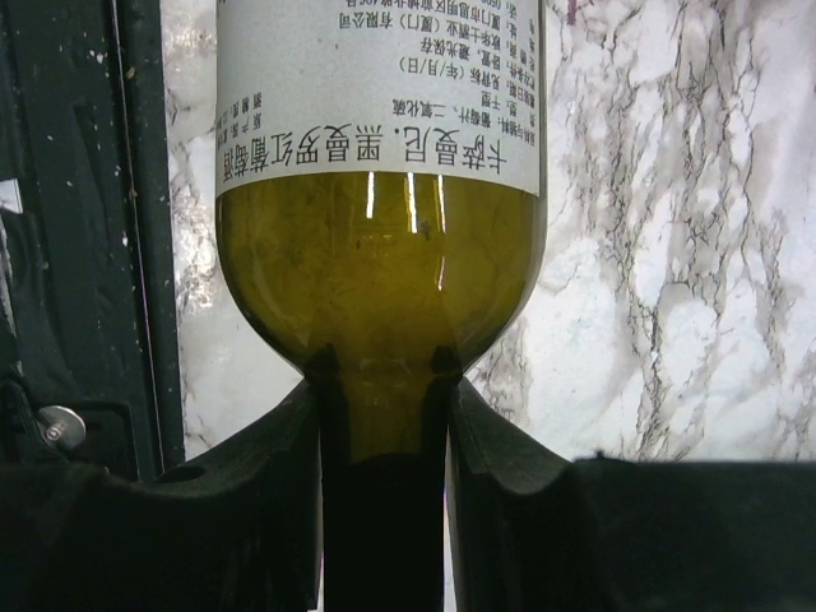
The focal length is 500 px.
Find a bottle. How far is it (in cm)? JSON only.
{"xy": [380, 211], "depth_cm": 8.6}
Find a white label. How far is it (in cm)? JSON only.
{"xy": [335, 86], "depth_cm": 8.3}
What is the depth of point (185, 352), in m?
0.29
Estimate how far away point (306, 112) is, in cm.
8.4
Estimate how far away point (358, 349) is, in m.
0.10
